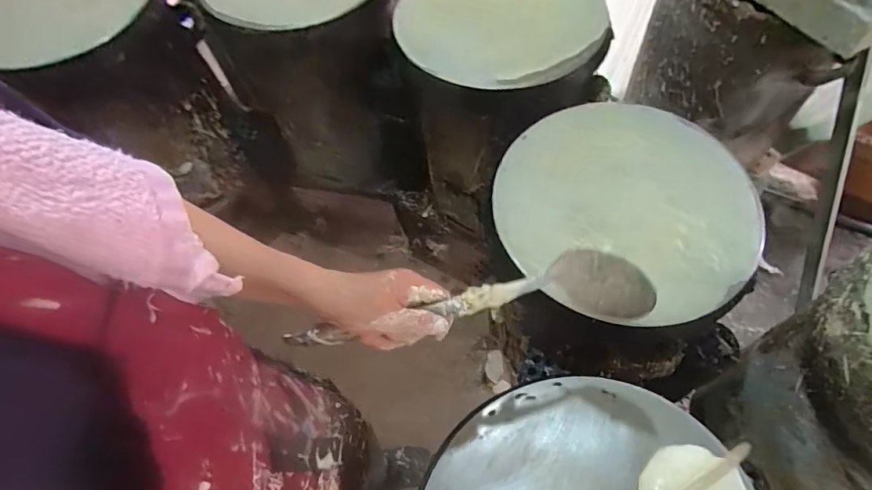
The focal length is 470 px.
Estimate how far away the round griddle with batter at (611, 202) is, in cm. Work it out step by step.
Edges: (492, 217), (765, 217)
Physical span ≈ 40.7 cm
Apparent span = 765 − 492 = 273 px
Distance = focal length × physical span ÷ apparent span = 470 × 40.7 ÷ 273 = 70.1 cm
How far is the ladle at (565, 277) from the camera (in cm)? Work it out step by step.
Edges: (284, 335), (655, 302)
Physical span ≈ 34.5 cm
Apparent span = √((655 − 284)² + (335 − 302)²) = 372 px
Distance = focal length × physical span ÷ apparent span = 470 × 34.5 ÷ 372 = 43.6 cm
